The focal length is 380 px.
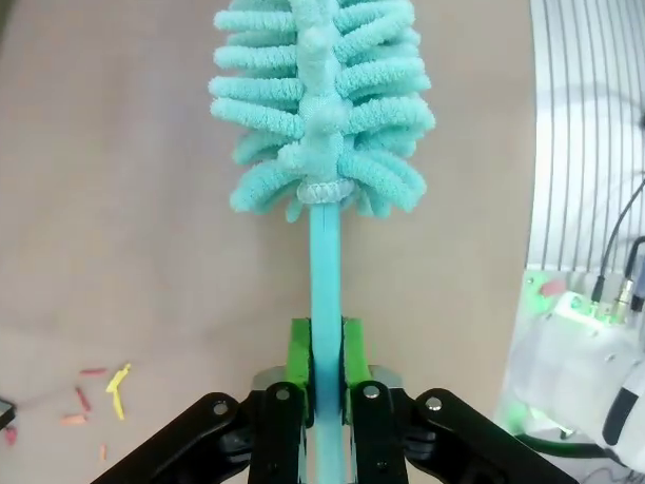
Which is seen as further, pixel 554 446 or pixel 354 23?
pixel 554 446

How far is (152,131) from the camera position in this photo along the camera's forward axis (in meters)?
0.234

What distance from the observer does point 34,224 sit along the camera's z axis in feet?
0.747

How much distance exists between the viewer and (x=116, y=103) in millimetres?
228

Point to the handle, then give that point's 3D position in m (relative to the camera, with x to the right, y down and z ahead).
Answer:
(324, 260), at (0.001, 0.006, 0.125)

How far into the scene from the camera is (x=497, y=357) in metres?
0.283

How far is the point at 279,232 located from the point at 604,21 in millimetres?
609

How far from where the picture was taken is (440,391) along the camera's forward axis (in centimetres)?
10.0

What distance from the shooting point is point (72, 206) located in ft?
0.758

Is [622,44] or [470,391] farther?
[622,44]

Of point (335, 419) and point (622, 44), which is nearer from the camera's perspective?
point (335, 419)

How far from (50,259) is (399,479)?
27.3cm

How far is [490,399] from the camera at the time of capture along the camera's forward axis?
287 millimetres

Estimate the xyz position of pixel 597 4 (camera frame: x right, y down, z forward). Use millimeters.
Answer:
(438, -380, 408)

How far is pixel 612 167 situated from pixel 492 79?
0.333m

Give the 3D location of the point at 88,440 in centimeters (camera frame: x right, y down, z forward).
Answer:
(-19.7, 16.6, 24.8)

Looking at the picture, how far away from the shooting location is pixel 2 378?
9.17 inches

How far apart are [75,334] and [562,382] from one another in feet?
1.570
